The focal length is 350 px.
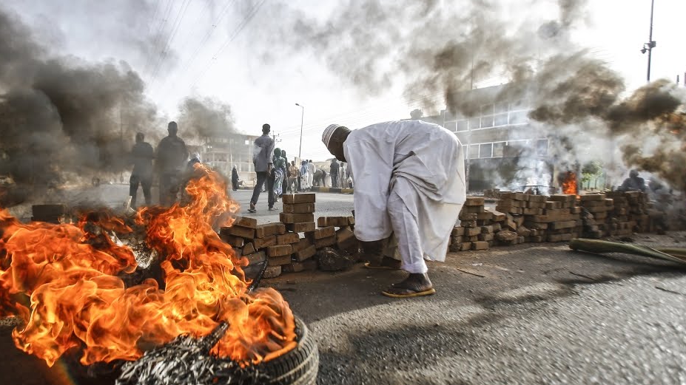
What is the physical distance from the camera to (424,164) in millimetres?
3478

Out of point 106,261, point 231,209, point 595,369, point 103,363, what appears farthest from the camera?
point 231,209

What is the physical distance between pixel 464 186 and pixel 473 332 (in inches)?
67.3

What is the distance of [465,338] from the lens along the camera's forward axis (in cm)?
237

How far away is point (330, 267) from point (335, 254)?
16 cm

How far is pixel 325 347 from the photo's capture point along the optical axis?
2.22 meters

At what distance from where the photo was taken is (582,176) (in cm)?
1988

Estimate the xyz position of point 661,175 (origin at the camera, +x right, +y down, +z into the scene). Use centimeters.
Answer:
(837, -45, 952)

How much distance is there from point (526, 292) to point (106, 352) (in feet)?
11.1

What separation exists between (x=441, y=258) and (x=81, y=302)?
9.95 feet

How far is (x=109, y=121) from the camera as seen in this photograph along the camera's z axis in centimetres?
488

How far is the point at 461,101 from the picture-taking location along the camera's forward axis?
15.0 metres

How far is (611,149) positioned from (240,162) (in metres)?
12.8

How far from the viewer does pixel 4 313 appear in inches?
98.3

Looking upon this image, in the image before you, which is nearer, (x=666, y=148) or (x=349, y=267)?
(x=349, y=267)

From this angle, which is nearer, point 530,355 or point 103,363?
point 103,363

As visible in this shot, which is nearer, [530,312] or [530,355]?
[530,355]

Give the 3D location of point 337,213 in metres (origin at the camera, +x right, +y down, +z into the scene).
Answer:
(-0.14, 0.55, 9.04)

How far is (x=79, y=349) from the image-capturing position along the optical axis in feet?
5.72

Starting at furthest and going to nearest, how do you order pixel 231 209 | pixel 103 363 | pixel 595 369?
1. pixel 231 209
2. pixel 595 369
3. pixel 103 363

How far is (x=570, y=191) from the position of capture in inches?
616

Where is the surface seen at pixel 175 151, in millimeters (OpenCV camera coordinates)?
(-2585, -628, 5356)

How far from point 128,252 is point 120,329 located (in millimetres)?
1181
